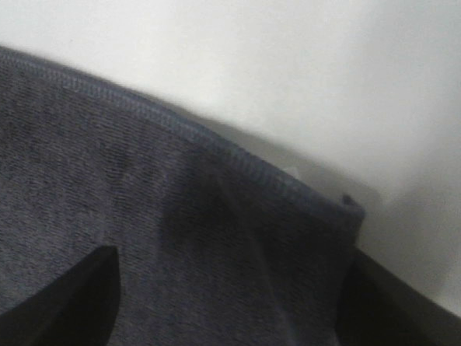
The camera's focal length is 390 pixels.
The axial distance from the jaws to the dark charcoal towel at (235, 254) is 0.8cm.
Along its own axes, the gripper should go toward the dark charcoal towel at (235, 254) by 0.4cm right and 0.2cm up.
